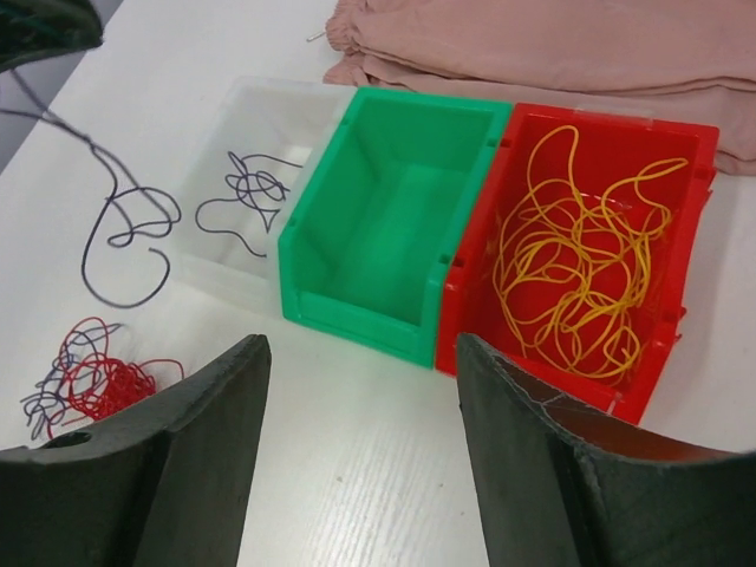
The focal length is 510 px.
In the frame, is the red plastic bin at pixel 623,142 to the right or to the left of the pink cloth at pixel 748,65? Return JSON.

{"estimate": "left"}

Does a forward translation of 3.7 inches leave the gripper's fingertips short of the point level with the red plastic bin at pixel 623,142? Return JSON.

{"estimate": true}

